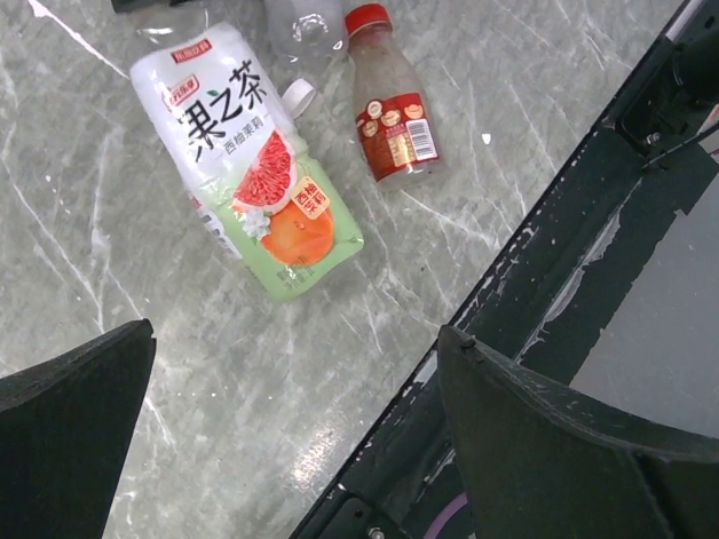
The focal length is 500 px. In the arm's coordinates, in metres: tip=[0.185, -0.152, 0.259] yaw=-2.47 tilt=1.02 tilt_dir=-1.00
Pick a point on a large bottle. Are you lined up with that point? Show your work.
Large bottle: pixel (269, 205)
Spot straight below the gripper: (253, 338)
Offset right in the image ≈ 0.005 m
Offset up in the image ≈ 0.085 m
Image right, in the arm's axes = (cos(yaw), sin(yaw)) = (cos(-2.47), sin(-2.47)) = (-0.783, -0.622)
Image up, in the arm's axes = (-sin(yaw), cos(yaw)) = (0.622, -0.783)
Move = offset right · image right + offset up · image up = 0.005 · (-0.783, -0.622) + 0.085 · (0.622, -0.783) = (0.049, -0.070) m
Goal = tip + move = (0.185, -0.152) + (0.049, -0.070) = (0.234, -0.222) m
Distance to move = √(0.049² + (-0.070)²) = 0.085 m
Lined up (within 0.02 m)? 0.085 ≥ 0.02, so no
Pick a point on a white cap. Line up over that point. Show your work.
White cap: pixel (299, 94)
Spot straight below the gripper: (253, 338)
Offset right in the image ≈ 0.030 m
Offset up in the image ≈ 0.191 m
Image right, in the arm's axes = (cos(yaw), sin(yaw)) = (cos(-2.47), sin(-2.47)) = (-0.783, -0.622)
Image up, in the arm's axes = (-sin(yaw), cos(yaw)) = (0.622, -0.783)
Move = offset right · image right + offset up · image up = 0.030 · (-0.783, -0.622) + 0.191 · (0.622, -0.783) = (0.095, -0.168) m
Goal = tip + move = (0.185, -0.152) + (0.095, -0.168) = (0.280, -0.320) m
Distance to move = √(0.095² + (-0.168)²) = 0.193 m
Lined up before the move (within 0.02 m)? 0.193 ≥ 0.02, so no
